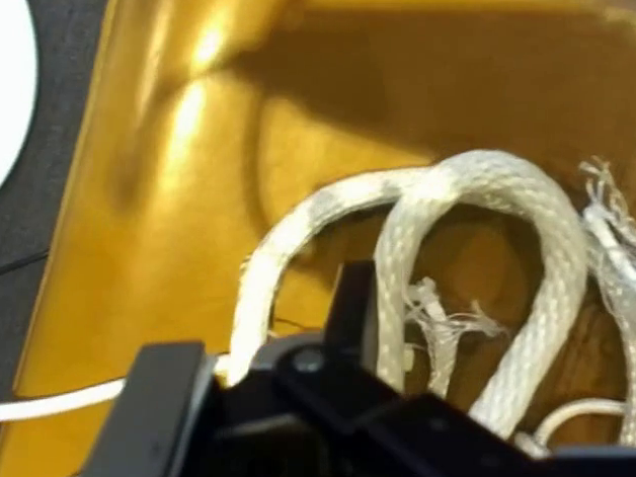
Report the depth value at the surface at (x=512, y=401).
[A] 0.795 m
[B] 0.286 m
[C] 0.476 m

[B]

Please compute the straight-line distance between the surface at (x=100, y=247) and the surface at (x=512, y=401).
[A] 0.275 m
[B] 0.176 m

[B]

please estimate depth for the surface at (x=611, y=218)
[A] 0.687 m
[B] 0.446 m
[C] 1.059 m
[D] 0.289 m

[D]

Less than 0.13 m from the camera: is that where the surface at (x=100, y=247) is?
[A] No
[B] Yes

[A]

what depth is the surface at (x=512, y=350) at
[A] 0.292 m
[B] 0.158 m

[A]

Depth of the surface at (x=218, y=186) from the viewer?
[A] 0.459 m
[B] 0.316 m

[B]

